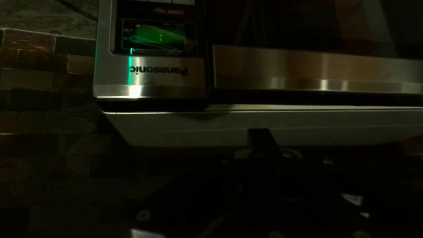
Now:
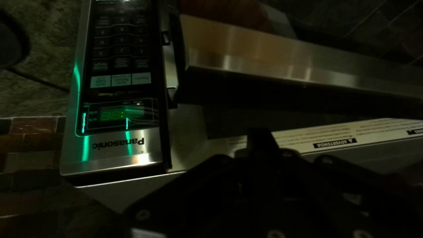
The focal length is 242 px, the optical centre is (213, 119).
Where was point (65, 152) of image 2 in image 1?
[98, 71]
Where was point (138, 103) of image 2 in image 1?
[179, 27]
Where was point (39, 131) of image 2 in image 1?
[35, 49]
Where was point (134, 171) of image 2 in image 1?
[172, 104]
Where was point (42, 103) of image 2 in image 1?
[39, 16]
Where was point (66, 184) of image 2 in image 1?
[67, 109]
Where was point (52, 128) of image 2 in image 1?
[49, 47]
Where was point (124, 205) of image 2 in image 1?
[141, 138]
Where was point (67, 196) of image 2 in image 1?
[68, 122]
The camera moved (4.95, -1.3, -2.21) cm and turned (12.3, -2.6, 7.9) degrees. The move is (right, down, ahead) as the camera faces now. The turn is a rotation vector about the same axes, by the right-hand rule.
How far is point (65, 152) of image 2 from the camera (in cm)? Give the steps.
Same point in image 1: (98, 71)
Lens distortion: small
Corrected for the turn = (98, 71) rotated by (-12.3, 2.6, -7.9) degrees = (111, 139)
Shift in x = 111 - 65 = 46 px
Pixels from centre = 111 - 213 = -102 px
Depth = (focal length × move right - pixels from centre × move ahead) / shift = (242 × 4.95 - (-102) × (-2.21)) / 46 = (1197.9 - 225.42) / 46 = 972.48 / 46 = 21.1 cm
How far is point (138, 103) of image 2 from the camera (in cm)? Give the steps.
Same point in image 1: (179, 27)
Lens distortion: small
Corrected for the turn = (179, 27) rotated by (-12.3, 2.6, -7.9) degrees = (184, 87)
Shift in x = 184 - 138 = 46 px
Pixels from centre = 184 - 213 = -29 px
Depth = (focal length × move right - pixels from centre × move ahead) / shift = (242 × 4.95 - (-29) × (-2.21)) / 46 = (1197.9 - 64.09) / 46 = 1133.81 / 46 = 24.6 cm
